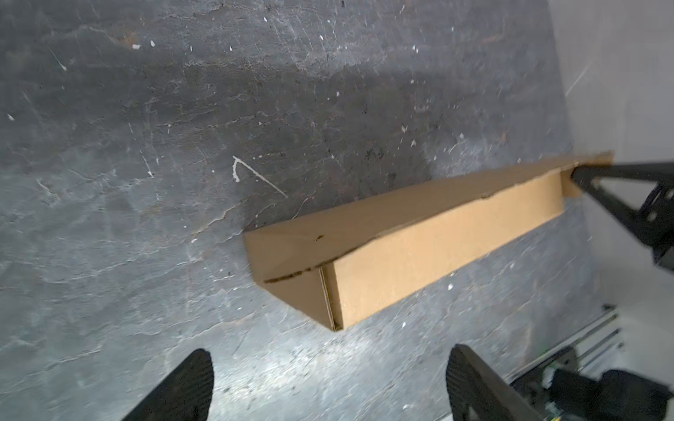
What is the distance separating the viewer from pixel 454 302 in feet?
1.455

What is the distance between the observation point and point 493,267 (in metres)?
0.497

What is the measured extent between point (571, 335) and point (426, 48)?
1.895 ft

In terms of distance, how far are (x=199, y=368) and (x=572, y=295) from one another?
0.742 m

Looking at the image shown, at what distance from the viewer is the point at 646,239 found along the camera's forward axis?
0.258m

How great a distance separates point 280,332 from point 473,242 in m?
0.205

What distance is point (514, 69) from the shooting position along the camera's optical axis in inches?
23.03

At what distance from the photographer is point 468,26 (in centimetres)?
52.1

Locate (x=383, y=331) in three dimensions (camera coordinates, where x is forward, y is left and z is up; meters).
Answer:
(0.377, -0.058, -0.140)

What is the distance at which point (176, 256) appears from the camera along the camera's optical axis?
269mm

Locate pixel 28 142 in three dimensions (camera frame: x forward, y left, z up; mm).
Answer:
(223, 239, 50)

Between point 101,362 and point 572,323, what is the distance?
754 millimetres

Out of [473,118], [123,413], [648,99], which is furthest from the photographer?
[648,99]

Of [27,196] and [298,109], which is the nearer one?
[27,196]

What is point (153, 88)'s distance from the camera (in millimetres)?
268

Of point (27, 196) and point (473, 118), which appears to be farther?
point (473, 118)

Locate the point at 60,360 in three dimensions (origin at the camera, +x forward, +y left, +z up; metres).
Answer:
(0.226, 0.210, -0.106)

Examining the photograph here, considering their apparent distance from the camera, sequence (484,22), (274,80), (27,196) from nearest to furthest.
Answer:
1. (27,196)
2. (274,80)
3. (484,22)

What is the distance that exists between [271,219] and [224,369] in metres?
0.140

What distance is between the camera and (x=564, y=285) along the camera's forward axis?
605 millimetres

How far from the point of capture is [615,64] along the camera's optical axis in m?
0.630

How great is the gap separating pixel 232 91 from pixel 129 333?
0.228 m

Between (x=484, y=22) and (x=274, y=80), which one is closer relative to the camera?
(x=274, y=80)
